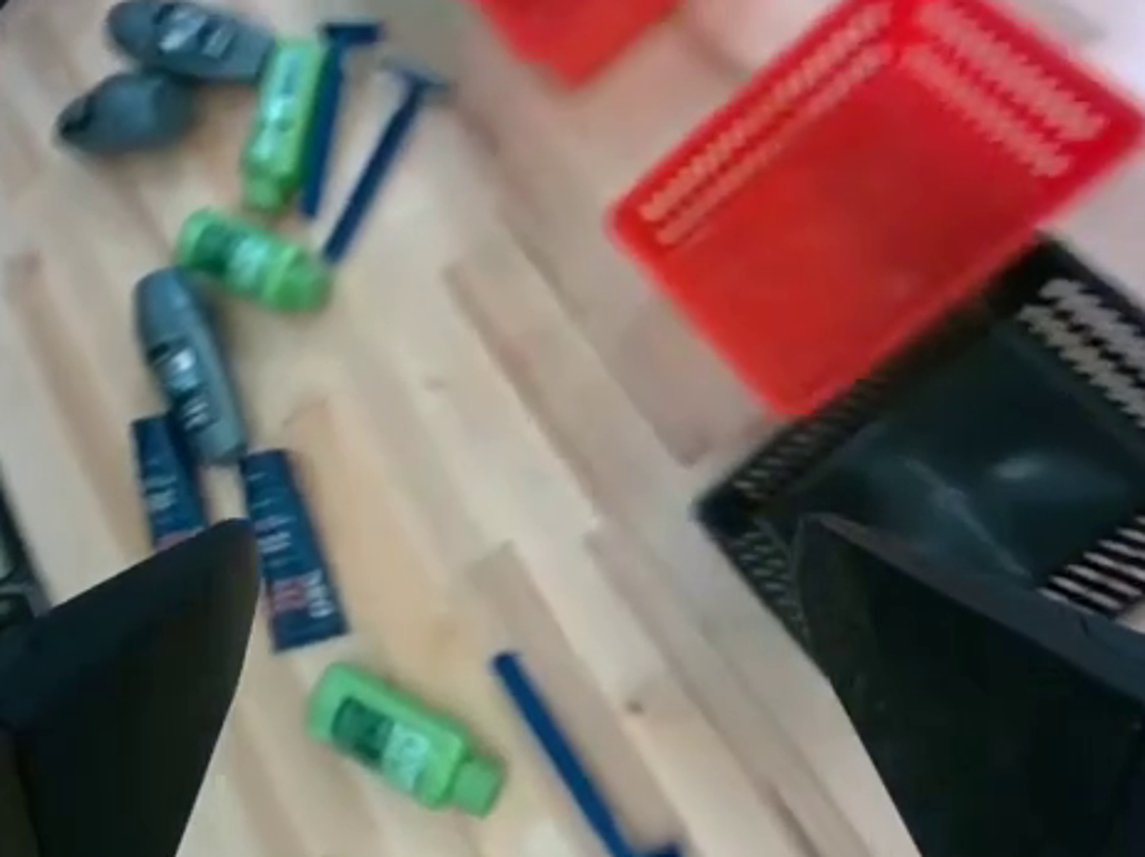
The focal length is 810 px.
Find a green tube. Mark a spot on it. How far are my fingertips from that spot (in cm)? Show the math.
Where the fingertips would meet: pixel (548, 562), depth ≈ 10.9 cm
Green tube: pixel (370, 722), depth ≈ 37.6 cm
Ahead = object depth − fingertip depth = 37.6 − 10.9 = 26.7 cm
Right of the fingertips ≈ -5.7 cm
Down from the fingertips ≈ 12.0 cm
Total distance = √(ahead² + right² + down²) = √(26.7² + (-5.7)² + 12.0²) = 29.8 cm
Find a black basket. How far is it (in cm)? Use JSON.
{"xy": [1049, 449], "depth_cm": 30.3}
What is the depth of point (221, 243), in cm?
44.7
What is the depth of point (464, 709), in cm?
38.3
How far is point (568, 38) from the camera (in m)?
0.35
